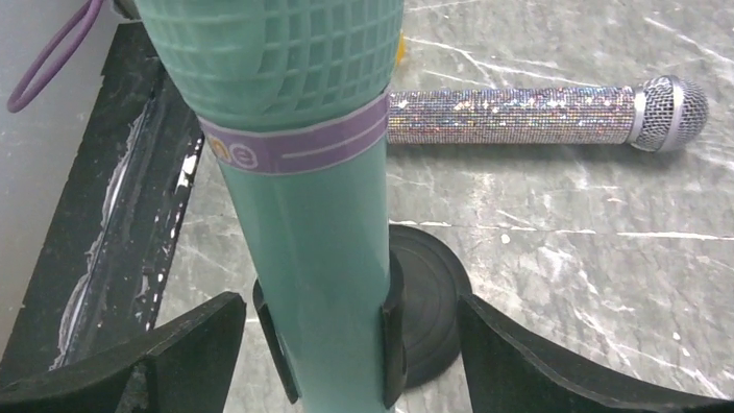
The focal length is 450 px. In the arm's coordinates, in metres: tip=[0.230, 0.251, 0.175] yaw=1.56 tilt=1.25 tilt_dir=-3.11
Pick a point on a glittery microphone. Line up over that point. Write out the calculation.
Glittery microphone: pixel (652, 115)
Spot straight below the gripper: (346, 305)
Offset right in the image: about 0.178 m
Offset up in the image: about 0.151 m
Image right, in the arm's axes = (cos(yaw), sin(yaw)) = (cos(1.56), sin(1.56)) = (0.011, 1.000)
Image up, in the arm's axes = (-sin(yaw), cos(yaw)) = (-1.000, 0.011)
Move = offset right * image right + offset up * image up = 0.178 * (0.011, 1.000) + 0.151 * (-1.000, 0.011) = (-0.149, 0.180) m
Target = tip + move = (0.230, 0.251) + (-0.149, 0.180) = (0.081, 0.431) m
Length of the move = sqrt((-0.149)^2 + 0.180^2) = 0.234 m
Lined up before moving (within 0.02 m)? 0.234 >= 0.02, so no
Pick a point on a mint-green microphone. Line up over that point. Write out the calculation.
Mint-green microphone: pixel (279, 65)
Spot straight below the gripper: (346, 305)
Offset right in the image: about 0.008 m (measured in the arm's xy plane; from this camera angle, the point appears left of the landing spot)
Offset up in the image: about 0.013 m
Image right, in the arm's axes = (cos(yaw), sin(yaw)) = (cos(1.56), sin(1.56)) = (0.011, 1.000)
Image up, in the arm's axes = (-sin(yaw), cos(yaw)) = (-1.000, 0.011)
Move = offset right * image right + offset up * image up = 0.008 * (0.011, 1.000) + 0.013 * (-1.000, 0.011) = (-0.013, 0.008) m
Target = tip + move = (0.230, 0.251) + (-0.013, 0.008) = (0.217, 0.259) m
Length of the move = sqrt((-0.013)^2 + 0.008^2) = 0.015 m
Lined up before moving (within 0.02 m)? 0.015 < 0.02, so yes
